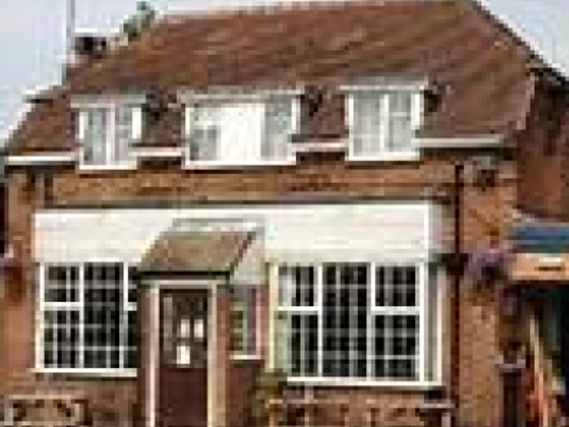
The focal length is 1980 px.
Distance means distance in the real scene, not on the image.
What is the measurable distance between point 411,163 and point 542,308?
3078mm

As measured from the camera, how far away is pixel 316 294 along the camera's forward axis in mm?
31450

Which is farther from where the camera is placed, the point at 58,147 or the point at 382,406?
the point at 58,147

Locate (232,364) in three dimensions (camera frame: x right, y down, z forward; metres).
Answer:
(-0.83, 2.38, 31.12)

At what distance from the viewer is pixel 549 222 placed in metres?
31.7

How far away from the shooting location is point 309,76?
33.4 m

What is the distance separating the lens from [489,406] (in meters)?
30.2

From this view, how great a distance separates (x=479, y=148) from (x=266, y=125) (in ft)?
13.3

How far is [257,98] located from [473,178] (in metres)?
4.24

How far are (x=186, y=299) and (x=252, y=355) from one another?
1409 millimetres

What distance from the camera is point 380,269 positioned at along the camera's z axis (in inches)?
1217

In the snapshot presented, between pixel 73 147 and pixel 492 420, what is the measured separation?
30.4ft

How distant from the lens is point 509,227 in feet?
99.6

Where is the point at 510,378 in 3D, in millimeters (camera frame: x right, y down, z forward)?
(3452, 2521, 30215)

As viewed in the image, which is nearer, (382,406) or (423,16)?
(382,406)

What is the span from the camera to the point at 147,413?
32.2 m

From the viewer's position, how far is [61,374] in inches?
1333

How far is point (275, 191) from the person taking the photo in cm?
3247

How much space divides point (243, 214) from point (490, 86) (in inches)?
176

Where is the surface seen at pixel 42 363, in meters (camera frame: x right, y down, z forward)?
(-4.19, 2.58, 34.10)
